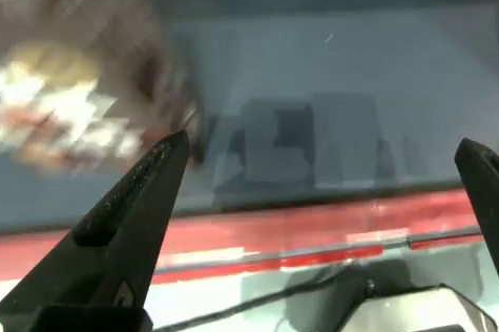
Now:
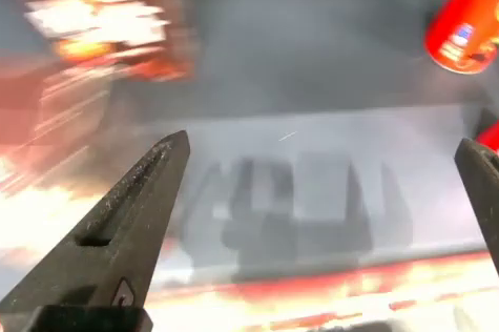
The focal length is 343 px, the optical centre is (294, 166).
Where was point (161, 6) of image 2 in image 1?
out of view
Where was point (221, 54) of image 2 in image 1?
out of view
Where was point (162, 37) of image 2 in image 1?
out of view
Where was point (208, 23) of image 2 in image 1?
out of view
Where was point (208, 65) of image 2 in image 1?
out of view
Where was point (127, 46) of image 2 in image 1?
out of view
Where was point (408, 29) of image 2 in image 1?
out of view
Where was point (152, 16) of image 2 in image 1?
out of view
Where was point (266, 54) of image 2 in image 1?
out of view
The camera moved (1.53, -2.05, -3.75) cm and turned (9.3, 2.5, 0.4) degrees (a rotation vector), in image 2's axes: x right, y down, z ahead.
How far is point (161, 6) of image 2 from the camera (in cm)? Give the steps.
Match in image 1: out of view, so can't triangulate
Depth by eye: about 25.0 cm
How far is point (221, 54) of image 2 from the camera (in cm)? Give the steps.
Match in image 1: out of view, so can't triangulate
Depth by eye: about 31.8 cm
